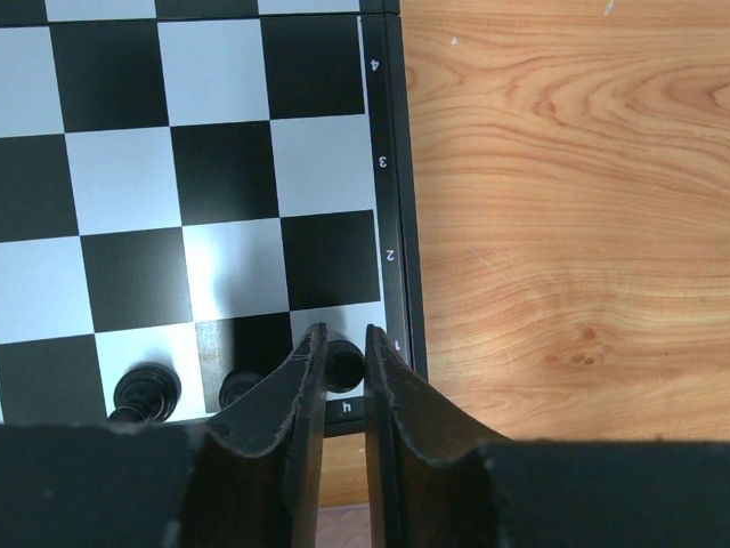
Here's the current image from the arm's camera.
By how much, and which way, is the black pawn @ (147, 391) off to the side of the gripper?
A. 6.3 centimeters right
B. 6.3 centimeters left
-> B.
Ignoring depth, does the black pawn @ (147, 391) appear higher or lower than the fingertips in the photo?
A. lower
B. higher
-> A.
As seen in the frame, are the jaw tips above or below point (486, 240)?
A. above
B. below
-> B.
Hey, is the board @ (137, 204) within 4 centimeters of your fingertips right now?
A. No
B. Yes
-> A.
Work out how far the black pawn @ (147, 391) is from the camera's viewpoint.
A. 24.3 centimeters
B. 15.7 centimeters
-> B.
